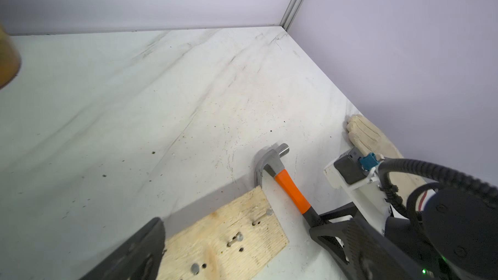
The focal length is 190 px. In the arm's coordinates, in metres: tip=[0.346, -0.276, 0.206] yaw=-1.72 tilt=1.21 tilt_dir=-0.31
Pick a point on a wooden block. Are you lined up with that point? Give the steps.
Wooden block: at (198, 246)
Where the gripper would land if lowered straight down: (205, 262)
Error right in the image ≈ -0.010 m
Error up in the image ≈ 0.014 m
Image right, in the arm's axes = (cos(yaw), sin(yaw)) = (cos(-1.72), sin(-1.72)) = (-0.149, -0.989)
Image up, in the arm's axes = (-sin(yaw), cos(yaw)) = (0.989, -0.149)
Move = error right * image right + error up * image up = -0.010 * (-0.149, -0.989) + 0.014 * (0.989, -0.149) = (0.015, 0.008) m
Target = tip + move = (0.346, -0.276) + (0.015, 0.008) = (0.361, -0.268) m
Distance to move = sqrt(0.015^2 + 0.008^2) = 0.017 m
Lined up (within 0.02 m)? 0.017 < 0.02, so yes
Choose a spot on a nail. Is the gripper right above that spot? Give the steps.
Nail: at (270, 210)
Where the gripper would land if lowered straight down: (205, 262)
Error right in the image ≈ 0.078 m
Error up in the image ≈ 0.058 m
Image right, in the arm's axes = (cos(yaw), sin(yaw)) = (cos(-1.72), sin(-1.72)) = (-0.149, -0.989)
Image up, in the arm's axes = (-sin(yaw), cos(yaw)) = (0.989, -0.149)
Move = error right * image right + error up * image up = 0.078 * (-0.149, -0.989) + 0.058 * (0.989, -0.149) = (0.046, -0.086) m
Target = tip + move = (0.346, -0.276) + (0.046, -0.086) = (0.392, -0.362) m
Distance to move = sqrt(0.046^2 + (-0.086)^2) = 0.098 m
Lined up (within 0.02 m)? 0.098 >= 0.02, so no
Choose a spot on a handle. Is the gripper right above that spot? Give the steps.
Handle: at (282, 177)
Where the gripper would land if lowered straight down: (205, 262)
Error right in the image ≈ 0.114 m
Error up in the image ≈ 0.120 m
Image right, in the arm's axes = (cos(yaw), sin(yaw)) = (cos(-1.72), sin(-1.72)) = (-0.149, -0.989)
Image up, in the arm's axes = (-sin(yaw), cos(yaw)) = (0.989, -0.149)
Move = error right * image right + error up * image up = 0.114 * (-0.149, -0.989) + 0.120 * (0.989, -0.149) = (0.102, -0.131) m
Target = tip + move = (0.346, -0.276) + (0.102, -0.131) = (0.448, -0.407) m
Distance to move = sqrt(0.102^2 + (-0.131)^2) = 0.166 m
Lined up (within 0.02 m)? 0.166 >= 0.02, so no
